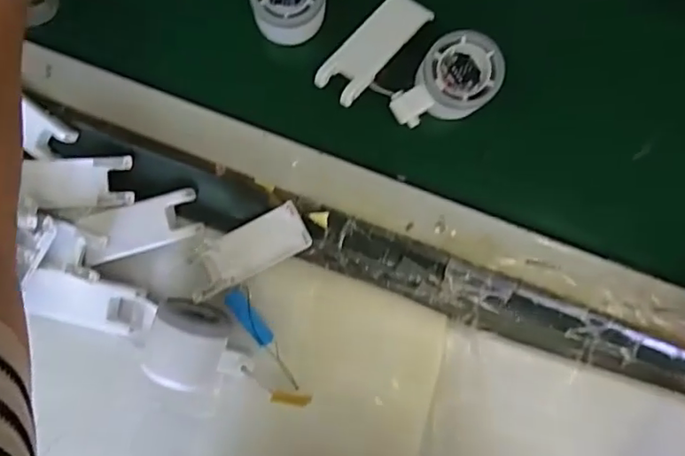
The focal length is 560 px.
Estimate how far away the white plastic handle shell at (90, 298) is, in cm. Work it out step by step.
Edges: (24, 288), (153, 317)
Physical size ≈ 10.8 cm
Size in the image = sqrt((153 - 24)^2 + (317 - 288)^2) = 132 px
Depth = focal length * physical size / size in the image = 560 * 10.8 / 132 = 45.8 cm
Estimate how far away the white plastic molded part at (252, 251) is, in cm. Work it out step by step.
Edges: (192, 295), (309, 232)
Physical size ≈ 10.8 cm
Size in the image = sqrt((309 - 192)^2 + (295 - 232)^2) = 133 px
Depth = focal length * physical size / size in the image = 560 * 10.8 / 133 = 45.5 cm
